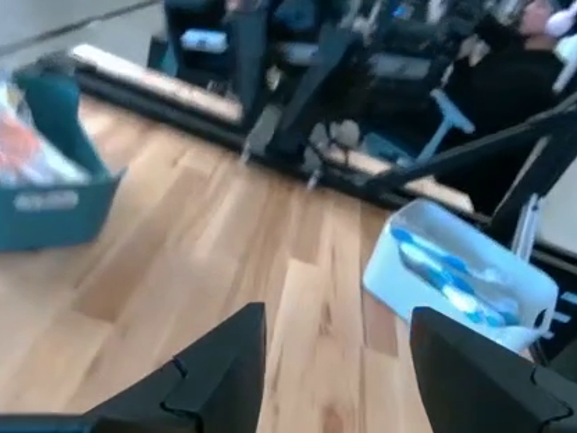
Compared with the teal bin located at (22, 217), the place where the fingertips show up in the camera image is lower.
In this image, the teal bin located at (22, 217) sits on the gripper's left.
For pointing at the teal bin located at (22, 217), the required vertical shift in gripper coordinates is down.
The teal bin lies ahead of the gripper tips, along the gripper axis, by 0.262 m.
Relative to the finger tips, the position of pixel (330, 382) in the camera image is lower.
